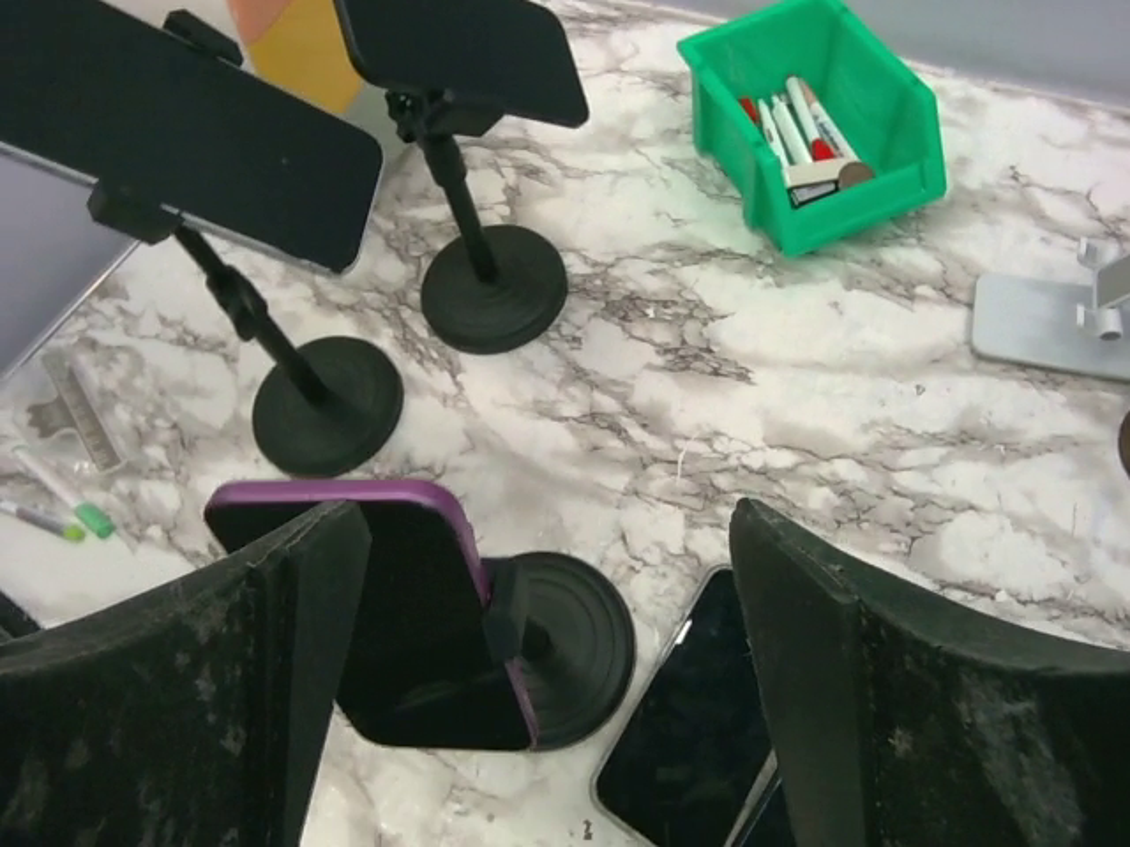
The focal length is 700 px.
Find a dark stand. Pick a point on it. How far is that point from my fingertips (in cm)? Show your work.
Where the fingertips would meet: pixel (543, 519), depth ≈ 14.9 cm
Dark stand: pixel (558, 618), depth ≈ 40.2 cm
Ahead = object depth - fingertip depth = 40.2 - 14.9 = 25.3 cm
Right of the fingertips ≈ -0.1 cm
Down from the fingertips ≈ 9.1 cm
Distance = √(ahead² + right² + down²) = √(25.3² + (-0.1)² + 9.1²) = 26.9 cm
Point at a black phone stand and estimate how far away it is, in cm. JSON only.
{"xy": [327, 406], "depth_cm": 48.6}
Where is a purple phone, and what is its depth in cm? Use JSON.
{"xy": [421, 680], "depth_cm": 22.9}
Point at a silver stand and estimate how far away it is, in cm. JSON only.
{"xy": [1046, 325], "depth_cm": 43.7}
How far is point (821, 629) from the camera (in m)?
0.095
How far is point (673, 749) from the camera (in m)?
0.363
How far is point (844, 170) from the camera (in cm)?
48.5
